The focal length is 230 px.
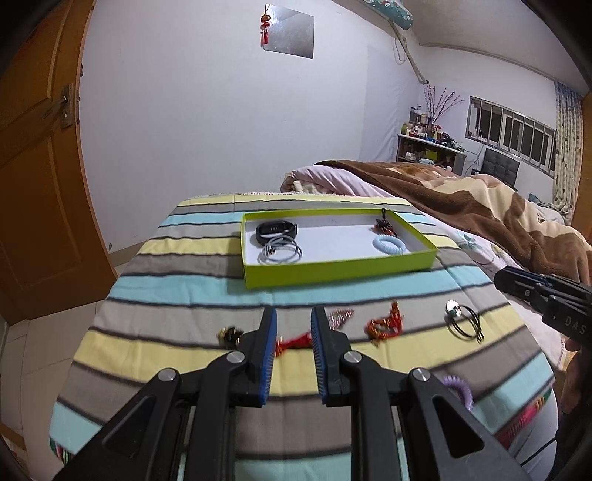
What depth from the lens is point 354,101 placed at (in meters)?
1.53

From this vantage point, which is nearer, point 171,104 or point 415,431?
point 415,431

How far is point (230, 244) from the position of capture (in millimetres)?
338

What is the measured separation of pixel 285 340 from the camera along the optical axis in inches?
8.04

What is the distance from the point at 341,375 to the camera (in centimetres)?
7.2

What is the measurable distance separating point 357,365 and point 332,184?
0.73 meters

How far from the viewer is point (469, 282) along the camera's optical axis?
0.899 ft

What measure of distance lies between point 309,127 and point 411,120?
1.56 metres

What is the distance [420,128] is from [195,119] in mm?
2366

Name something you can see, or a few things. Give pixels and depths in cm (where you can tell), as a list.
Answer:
- purple spiral tie (459,389)
- silver charm (461,320): 21.7 cm
- grey cord coil (279,255)
- lime-green tray (333,266): 26.1 cm
- black band (276,232)
- orange door (40,192)

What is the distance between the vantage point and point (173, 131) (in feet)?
3.18

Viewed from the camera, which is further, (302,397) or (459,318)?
(459,318)

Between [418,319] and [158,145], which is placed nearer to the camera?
[418,319]

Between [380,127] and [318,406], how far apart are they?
233.3 cm

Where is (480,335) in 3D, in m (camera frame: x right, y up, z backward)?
(0.230, -0.099, -0.194)

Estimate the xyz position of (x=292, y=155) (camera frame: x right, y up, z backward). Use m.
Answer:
(-0.003, 0.684, -1.484)

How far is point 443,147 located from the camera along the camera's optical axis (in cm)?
175.3

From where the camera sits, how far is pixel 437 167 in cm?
138.9
